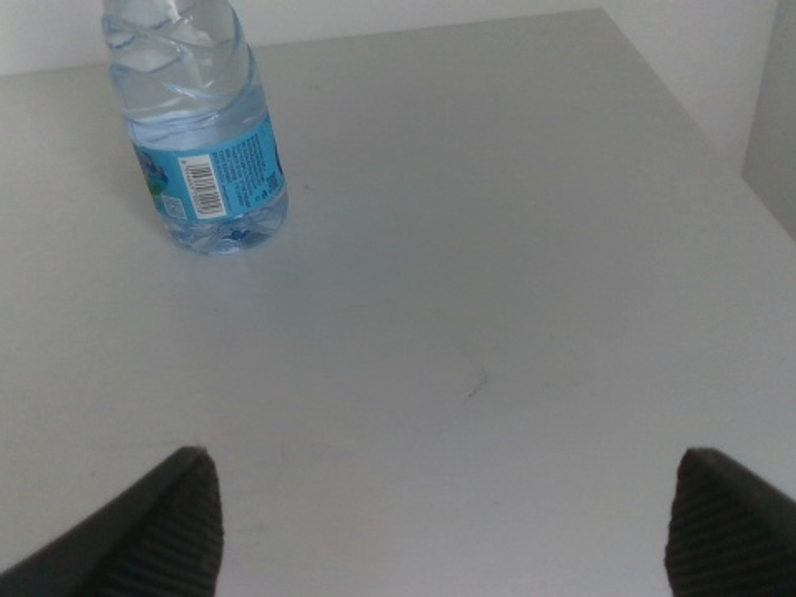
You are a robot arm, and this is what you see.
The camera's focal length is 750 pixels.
gripper has to go right for the bottle at (184,80)? Write 1 for yes and 0 for no.
0
How far is the bottle at (184,80) displaced vertically from the end effector's aim, in the end effector frame (millimeters)?
49 mm up
Approach-axis distance from fingertips to the bottle at (184,80), please. (in millimeters)
~240 mm
